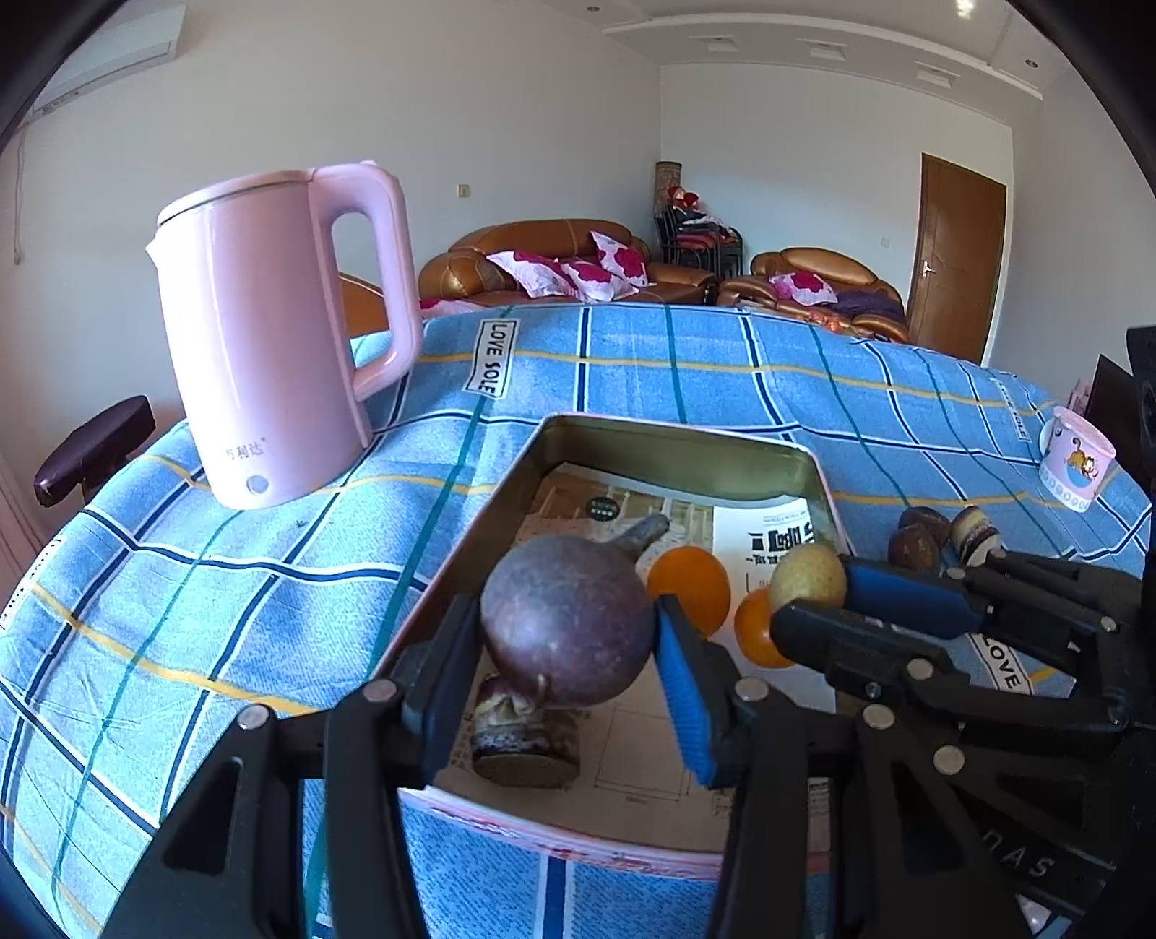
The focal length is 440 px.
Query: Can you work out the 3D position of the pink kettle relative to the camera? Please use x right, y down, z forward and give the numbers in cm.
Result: [-18.1, -6.7, 22.3]
